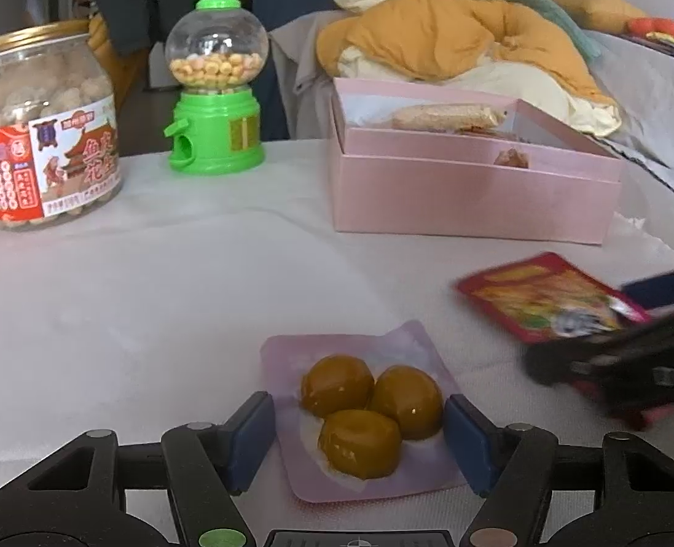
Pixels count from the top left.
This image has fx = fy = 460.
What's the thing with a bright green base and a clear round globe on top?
It's a small candy dispenser, like a toy gumball machine.

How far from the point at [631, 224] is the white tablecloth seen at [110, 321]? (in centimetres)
40.1 cm.

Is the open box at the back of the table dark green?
No, that box is pink.

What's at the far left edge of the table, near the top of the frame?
A jar with a gold lid

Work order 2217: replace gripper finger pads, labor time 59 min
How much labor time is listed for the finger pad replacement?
59 min

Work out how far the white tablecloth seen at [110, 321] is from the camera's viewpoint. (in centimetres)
20.0 cm.

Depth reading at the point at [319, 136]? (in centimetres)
123.0 cm.

